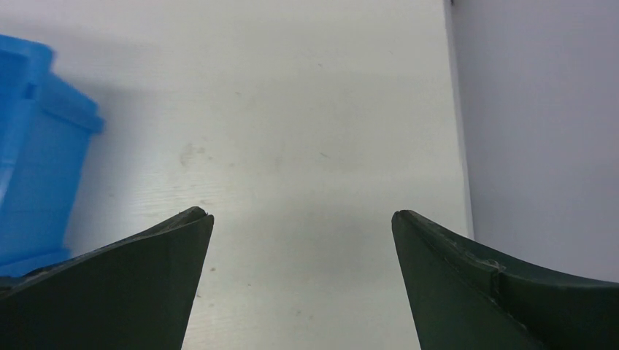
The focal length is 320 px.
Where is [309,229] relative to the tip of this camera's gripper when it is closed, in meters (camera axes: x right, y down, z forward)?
(0.005, 0.045, 0.215)

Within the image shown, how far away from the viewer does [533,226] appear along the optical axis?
13.66 inches

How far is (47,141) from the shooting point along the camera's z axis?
0.255m

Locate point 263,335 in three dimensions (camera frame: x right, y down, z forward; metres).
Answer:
(-0.048, 0.176, 0.344)

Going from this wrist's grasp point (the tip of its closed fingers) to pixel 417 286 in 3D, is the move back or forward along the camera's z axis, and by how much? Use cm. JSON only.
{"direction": "back", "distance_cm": 3.1}

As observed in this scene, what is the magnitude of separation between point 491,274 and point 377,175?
31.6cm

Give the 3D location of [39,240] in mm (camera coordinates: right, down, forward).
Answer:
(-234, 58, 274)

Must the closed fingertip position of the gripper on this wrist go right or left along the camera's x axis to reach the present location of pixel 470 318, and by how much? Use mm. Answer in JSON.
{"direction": "right", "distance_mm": 45}

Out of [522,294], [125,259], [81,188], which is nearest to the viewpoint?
[522,294]

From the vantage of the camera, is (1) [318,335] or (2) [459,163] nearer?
(1) [318,335]

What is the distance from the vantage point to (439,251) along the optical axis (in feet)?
0.324

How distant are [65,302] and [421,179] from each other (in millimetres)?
385

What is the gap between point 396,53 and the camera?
403 mm

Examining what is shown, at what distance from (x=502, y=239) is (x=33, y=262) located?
0.490m

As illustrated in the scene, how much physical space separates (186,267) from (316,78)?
1.005 ft

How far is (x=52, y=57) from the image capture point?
0.234 meters

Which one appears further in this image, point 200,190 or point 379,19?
point 379,19

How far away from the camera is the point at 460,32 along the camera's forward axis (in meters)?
0.447

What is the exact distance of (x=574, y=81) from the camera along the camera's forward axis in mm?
297

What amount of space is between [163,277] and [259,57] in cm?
31.8

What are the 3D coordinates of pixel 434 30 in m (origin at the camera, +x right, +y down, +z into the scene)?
(0.169, -0.192, 0.417)

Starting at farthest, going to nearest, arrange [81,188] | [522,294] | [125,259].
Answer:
1. [81,188]
2. [125,259]
3. [522,294]

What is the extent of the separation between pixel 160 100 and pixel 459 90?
0.398m

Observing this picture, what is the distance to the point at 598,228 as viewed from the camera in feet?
0.926

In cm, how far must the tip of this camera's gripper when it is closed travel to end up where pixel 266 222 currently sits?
21.4

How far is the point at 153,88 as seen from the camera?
0.346 meters
